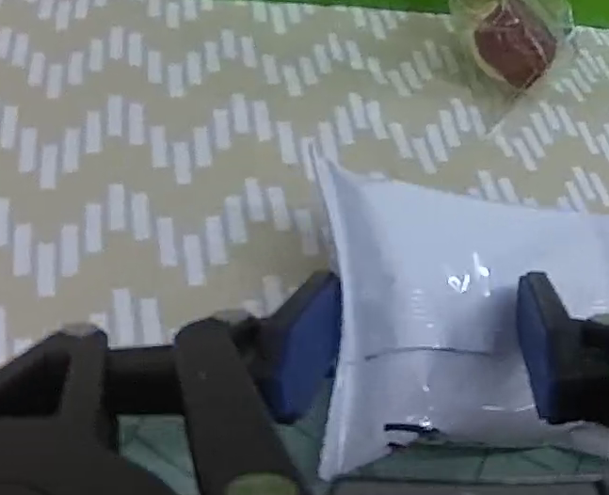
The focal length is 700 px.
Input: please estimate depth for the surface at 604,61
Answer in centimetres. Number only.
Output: 29.3
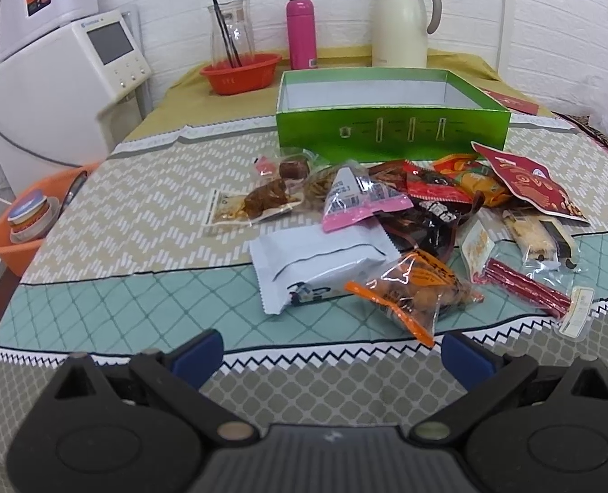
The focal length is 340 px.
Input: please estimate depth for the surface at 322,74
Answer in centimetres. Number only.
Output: 48.6
